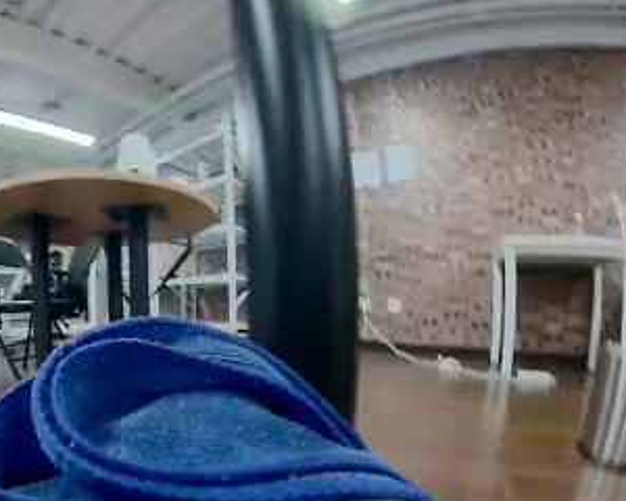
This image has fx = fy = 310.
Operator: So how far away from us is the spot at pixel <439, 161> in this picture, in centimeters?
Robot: 240.9 cm
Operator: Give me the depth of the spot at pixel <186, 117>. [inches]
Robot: 131.0 in
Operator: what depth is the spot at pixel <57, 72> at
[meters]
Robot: 2.117 m
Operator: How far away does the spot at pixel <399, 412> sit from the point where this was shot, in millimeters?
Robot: 1003 mm
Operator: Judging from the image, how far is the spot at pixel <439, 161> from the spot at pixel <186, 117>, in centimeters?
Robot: 254.1 cm
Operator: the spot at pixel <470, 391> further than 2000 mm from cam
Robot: no
